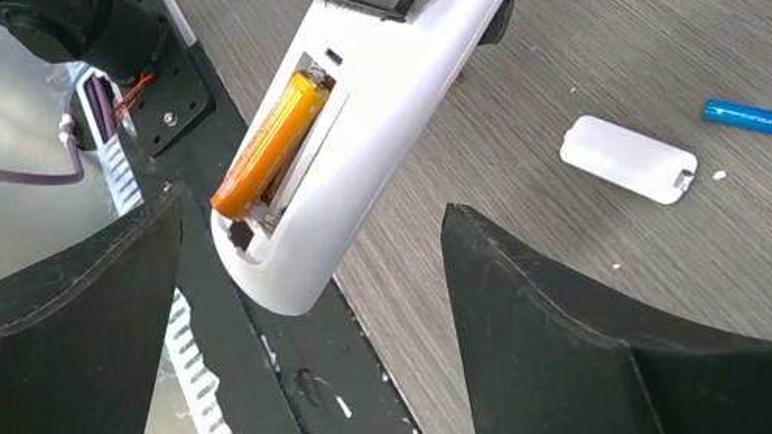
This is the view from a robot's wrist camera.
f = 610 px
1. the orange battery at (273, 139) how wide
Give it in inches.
My estimate is 0.5in.
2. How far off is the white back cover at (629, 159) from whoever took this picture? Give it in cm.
Approximately 29.3cm.
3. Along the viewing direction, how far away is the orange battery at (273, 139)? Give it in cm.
Depth: 15.3cm.
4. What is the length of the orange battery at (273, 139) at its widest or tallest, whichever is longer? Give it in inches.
Roughly 1.7in.
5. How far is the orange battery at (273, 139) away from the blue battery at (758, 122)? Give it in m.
0.235m or so.
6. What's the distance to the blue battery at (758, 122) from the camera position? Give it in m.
Roughly 0.267m from the viewpoint.
